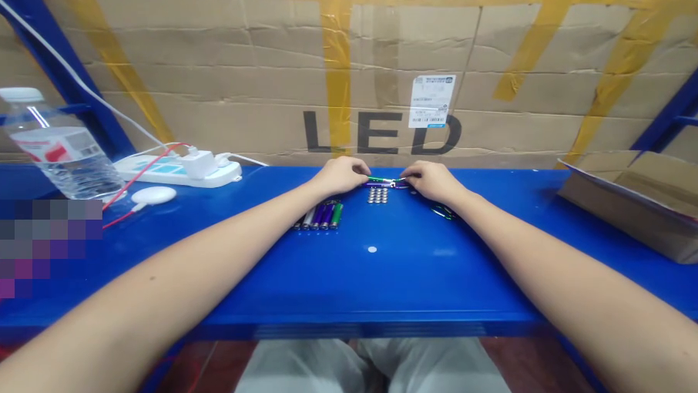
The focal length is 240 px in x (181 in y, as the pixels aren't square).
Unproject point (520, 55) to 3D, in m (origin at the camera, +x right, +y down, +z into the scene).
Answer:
(0.291, -0.315, 0.355)

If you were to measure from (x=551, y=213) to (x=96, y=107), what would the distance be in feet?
2.808

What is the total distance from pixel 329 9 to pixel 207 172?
1.356 ft

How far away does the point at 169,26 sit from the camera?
35.6cm

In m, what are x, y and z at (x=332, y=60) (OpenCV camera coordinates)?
(-0.028, -0.311, 0.383)

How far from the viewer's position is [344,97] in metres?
0.439

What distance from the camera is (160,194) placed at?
42.3 cm

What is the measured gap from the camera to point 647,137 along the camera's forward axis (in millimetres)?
464

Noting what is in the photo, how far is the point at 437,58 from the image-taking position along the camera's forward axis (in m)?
0.370

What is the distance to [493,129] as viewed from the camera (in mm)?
477

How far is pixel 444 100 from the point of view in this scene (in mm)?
429

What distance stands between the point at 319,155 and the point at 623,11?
0.598 m

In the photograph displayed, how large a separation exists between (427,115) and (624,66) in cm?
35.7

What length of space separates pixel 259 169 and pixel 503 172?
0.569m

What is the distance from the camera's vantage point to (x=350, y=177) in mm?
391

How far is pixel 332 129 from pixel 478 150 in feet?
1.089

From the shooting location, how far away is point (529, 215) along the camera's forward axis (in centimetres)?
39.4

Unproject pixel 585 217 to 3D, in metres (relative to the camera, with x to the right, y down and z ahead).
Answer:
(0.389, 0.044, 0.385)
